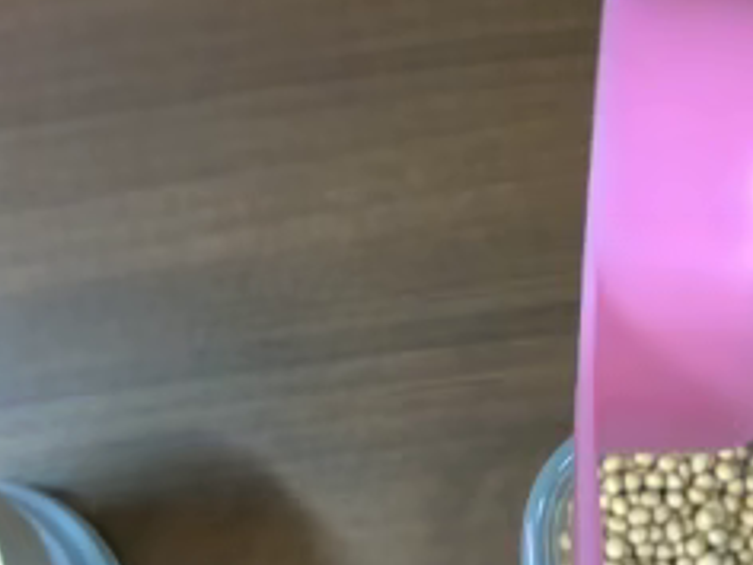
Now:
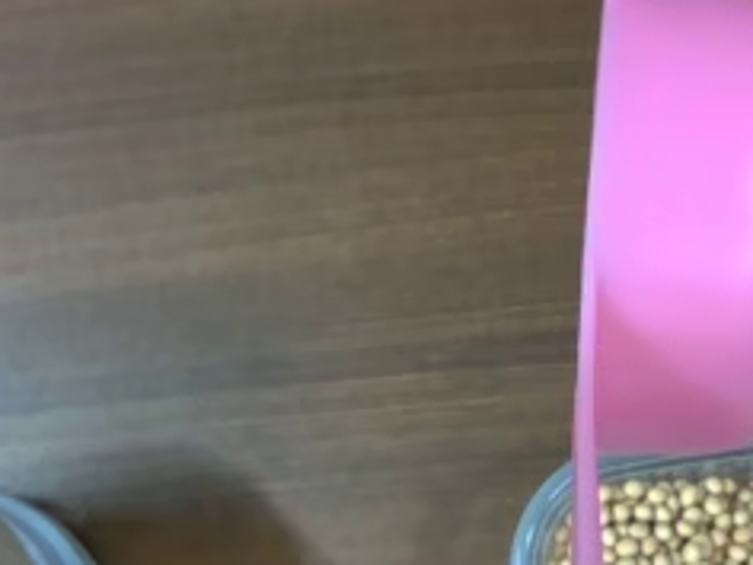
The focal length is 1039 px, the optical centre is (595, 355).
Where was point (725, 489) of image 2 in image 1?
[737, 455]
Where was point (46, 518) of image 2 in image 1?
[60, 506]
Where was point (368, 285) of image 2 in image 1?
[373, 264]
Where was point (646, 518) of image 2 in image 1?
[657, 486]
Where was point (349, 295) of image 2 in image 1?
[354, 274]
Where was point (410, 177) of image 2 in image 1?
[411, 153]
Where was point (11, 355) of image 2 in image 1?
[19, 345]
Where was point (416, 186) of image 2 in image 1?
[417, 163]
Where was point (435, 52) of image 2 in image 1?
[432, 27]
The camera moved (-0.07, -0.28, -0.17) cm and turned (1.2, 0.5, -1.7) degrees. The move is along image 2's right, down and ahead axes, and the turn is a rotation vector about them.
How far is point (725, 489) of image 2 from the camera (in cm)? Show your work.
In image 1: (737, 455)
Lens distortion: small
Without the rotation = (737, 455) rotated by (-1.2, -0.5, 1.7) degrees = (725, 481)
Disparity in y = 481 - 489 = -8 px, too small to triangulate
Depth by eye ≈ 35.7 cm
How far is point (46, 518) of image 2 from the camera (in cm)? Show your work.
In image 1: (60, 506)
Lens distortion: small
Without the rotation = (60, 506) rotated by (-1.2, -0.5, 1.7) degrees = (42, 513)
Disparity in y = 513 - 518 = -5 px, too small to triangulate
Depth by eye ≈ 40.1 cm
